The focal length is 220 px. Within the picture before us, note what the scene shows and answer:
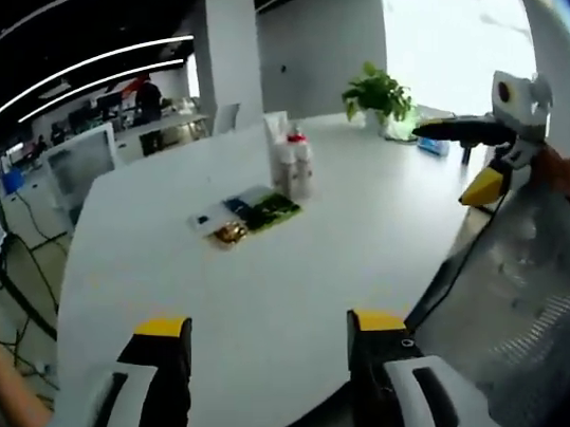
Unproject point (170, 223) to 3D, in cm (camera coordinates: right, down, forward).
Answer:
(-24.0, 2.1, 43.0)

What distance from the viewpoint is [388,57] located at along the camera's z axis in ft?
6.136

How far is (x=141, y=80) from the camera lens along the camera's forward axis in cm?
389.0

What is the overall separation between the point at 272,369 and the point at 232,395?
0.052 metres

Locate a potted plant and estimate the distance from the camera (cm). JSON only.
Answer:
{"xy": [380, 94], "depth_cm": 91.5}

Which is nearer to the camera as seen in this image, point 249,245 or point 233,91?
point 249,245

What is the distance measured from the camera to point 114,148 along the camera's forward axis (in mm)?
890

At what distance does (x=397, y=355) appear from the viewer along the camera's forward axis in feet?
0.209

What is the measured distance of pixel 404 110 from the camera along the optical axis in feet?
3.096

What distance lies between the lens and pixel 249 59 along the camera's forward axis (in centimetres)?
244.8

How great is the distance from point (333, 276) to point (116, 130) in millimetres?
4083

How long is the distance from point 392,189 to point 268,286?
0.394 metres

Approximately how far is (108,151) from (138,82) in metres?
4.883

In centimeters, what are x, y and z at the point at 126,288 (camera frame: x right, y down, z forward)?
(-25.3, 12.1, 28.0)

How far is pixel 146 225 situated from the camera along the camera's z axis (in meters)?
0.426

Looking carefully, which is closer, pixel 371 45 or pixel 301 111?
pixel 371 45

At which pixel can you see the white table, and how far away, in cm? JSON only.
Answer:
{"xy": [172, 265], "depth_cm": 32.6}

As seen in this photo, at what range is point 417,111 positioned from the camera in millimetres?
1015

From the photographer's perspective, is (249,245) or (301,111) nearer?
(249,245)
